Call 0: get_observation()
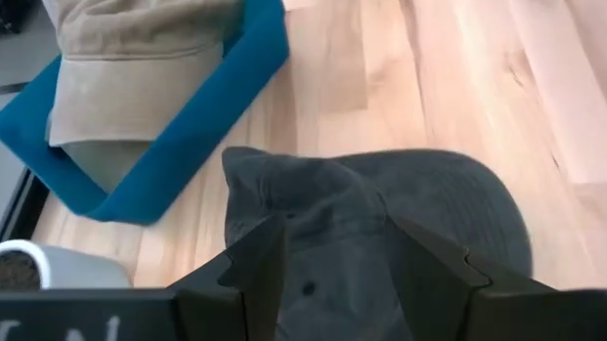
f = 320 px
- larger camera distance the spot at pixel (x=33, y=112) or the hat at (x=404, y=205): the spot at pixel (x=33, y=112)
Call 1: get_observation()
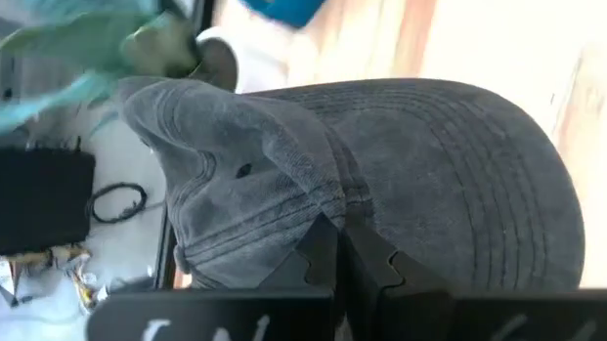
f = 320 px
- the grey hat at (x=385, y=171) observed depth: 11.5 centimetres
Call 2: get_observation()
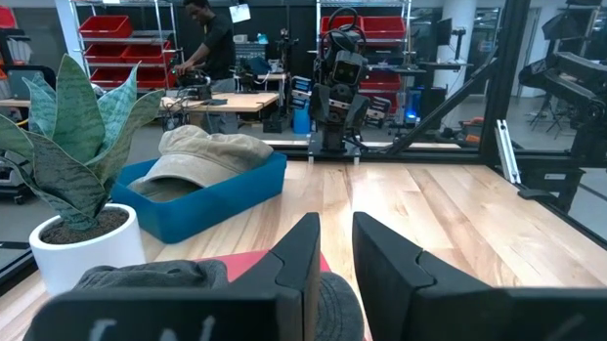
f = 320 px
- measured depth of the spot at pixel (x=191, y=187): 48.3 centimetres
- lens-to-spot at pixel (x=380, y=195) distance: 58.6 centimetres
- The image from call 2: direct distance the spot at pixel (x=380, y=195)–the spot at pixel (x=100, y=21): 456.9 centimetres
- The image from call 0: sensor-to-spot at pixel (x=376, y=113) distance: 28.7 centimetres
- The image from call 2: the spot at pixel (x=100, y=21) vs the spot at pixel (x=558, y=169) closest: the spot at pixel (x=558, y=169)
